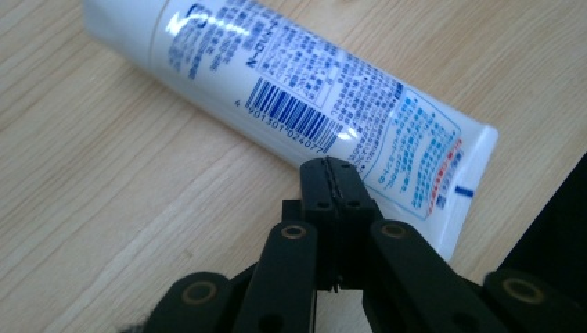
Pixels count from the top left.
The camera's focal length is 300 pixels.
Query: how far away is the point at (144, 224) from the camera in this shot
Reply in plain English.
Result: The range from the camera to the point at (144, 224) is 11.6 centimetres.
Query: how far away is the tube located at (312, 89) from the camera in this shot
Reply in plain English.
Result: The range from the camera to the tube located at (312, 89) is 10.2 centimetres.
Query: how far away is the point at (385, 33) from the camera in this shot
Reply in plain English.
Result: The range from the camera to the point at (385, 33) is 13.5 centimetres.
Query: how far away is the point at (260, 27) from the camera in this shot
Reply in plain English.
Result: The range from the camera to the point at (260, 27) is 10.1 centimetres.
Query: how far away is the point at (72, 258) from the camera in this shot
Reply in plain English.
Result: The range from the camera to the point at (72, 258) is 11.3 centimetres.
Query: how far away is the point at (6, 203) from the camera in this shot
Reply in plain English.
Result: The range from the camera to the point at (6, 203) is 11.3 centimetres.
